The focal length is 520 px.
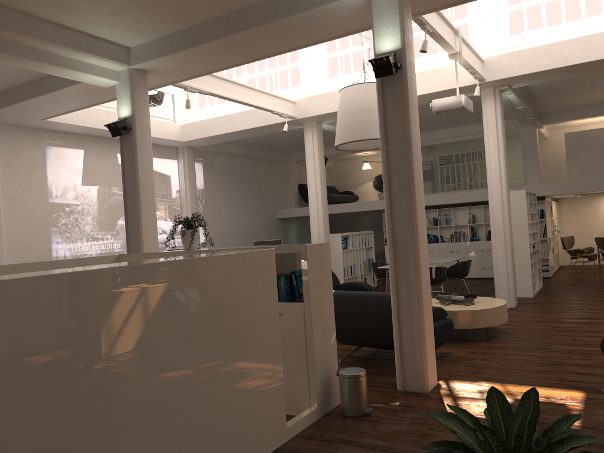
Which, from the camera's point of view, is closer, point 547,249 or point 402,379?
point 402,379

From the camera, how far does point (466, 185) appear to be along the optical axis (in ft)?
61.1

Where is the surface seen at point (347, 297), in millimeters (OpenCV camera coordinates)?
(666, 1035, 7620)

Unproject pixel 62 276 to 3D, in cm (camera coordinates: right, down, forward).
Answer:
(-147, 31, 320)

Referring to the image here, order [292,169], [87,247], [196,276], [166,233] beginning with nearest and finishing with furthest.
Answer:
[196,276]
[87,247]
[166,233]
[292,169]

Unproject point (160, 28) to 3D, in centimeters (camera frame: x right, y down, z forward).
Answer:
(-218, -305, 805)

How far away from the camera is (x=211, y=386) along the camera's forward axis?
4.29m

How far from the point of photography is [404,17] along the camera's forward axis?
642 centimetres

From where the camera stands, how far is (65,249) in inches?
520

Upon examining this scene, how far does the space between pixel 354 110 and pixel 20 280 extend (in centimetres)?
765

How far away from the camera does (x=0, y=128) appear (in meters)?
12.0

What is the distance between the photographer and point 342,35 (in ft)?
26.2

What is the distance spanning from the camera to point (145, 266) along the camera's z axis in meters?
3.77

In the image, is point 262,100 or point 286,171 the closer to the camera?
point 262,100

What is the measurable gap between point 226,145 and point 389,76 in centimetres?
1262

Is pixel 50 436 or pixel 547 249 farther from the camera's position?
pixel 547 249

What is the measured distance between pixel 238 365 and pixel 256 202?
16.0 meters

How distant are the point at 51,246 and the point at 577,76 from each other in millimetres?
13525

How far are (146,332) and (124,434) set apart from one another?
2.23 feet

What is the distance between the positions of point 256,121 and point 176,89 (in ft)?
13.7

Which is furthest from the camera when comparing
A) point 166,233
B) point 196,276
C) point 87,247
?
point 166,233

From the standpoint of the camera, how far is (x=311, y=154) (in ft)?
46.8

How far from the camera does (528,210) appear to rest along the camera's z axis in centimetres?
1366
